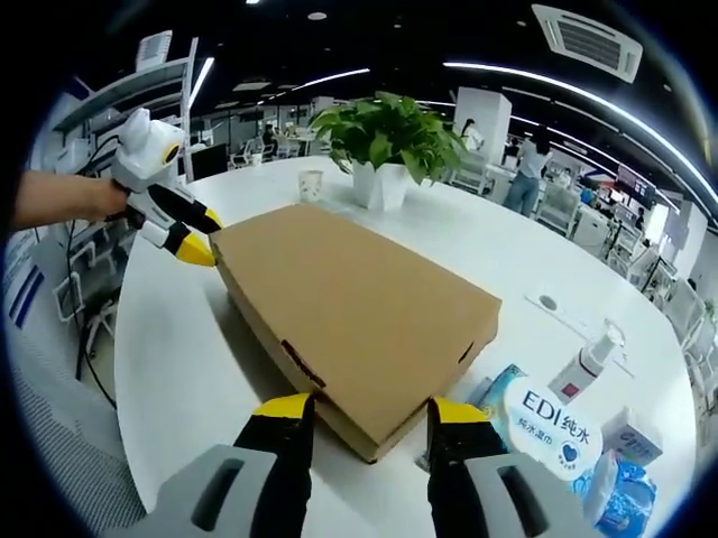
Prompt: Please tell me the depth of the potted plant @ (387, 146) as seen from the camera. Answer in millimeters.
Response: 403

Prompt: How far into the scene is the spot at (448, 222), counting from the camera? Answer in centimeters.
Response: 57.2

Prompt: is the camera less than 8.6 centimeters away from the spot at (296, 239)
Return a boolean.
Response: false

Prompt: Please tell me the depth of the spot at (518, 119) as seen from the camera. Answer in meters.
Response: 4.046

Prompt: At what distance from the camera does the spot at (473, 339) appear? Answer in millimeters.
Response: 133

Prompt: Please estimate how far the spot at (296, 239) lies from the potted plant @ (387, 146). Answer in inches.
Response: 12.6

